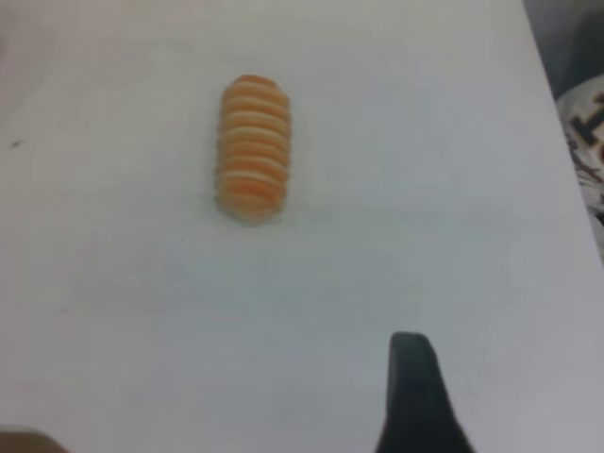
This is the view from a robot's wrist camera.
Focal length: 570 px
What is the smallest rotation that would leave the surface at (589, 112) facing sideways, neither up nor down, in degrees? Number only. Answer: 33
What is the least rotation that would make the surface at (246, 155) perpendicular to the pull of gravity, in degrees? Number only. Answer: 6
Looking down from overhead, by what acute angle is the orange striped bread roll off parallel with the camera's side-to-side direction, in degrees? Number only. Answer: 89
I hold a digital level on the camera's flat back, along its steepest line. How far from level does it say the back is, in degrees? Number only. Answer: 31
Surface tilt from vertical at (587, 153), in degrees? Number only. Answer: 27
